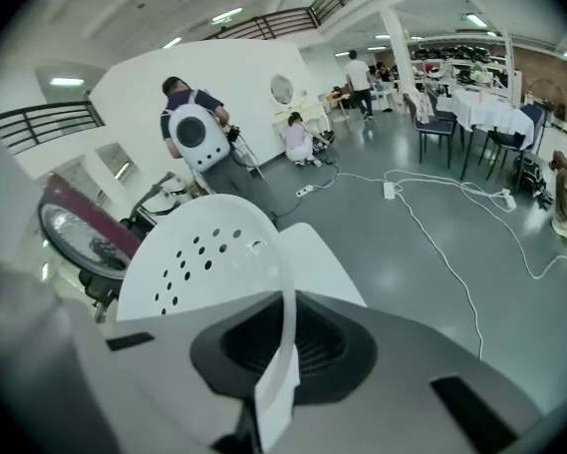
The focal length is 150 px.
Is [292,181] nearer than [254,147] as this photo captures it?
Yes

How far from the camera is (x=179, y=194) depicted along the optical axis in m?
2.520

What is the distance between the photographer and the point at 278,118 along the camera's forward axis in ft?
8.282

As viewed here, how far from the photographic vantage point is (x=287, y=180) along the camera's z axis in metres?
2.255

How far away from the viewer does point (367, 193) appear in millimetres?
1370

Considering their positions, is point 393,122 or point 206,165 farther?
point 393,122

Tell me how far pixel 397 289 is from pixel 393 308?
0.400 feet

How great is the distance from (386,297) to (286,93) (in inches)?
135.13

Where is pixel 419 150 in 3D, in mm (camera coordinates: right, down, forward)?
(1797, -1009, 1408)

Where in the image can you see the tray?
(205,258)

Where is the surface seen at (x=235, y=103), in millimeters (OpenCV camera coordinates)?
(-898, -2213, 2173)

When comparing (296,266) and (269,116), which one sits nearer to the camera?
(296,266)

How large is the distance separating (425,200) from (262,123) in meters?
2.908

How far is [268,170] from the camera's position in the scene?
114.66 inches

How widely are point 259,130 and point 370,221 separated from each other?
2.662 metres

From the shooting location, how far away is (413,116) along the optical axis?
3.195 feet

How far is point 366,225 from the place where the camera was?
115.1 centimetres

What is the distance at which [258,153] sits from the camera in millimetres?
2900
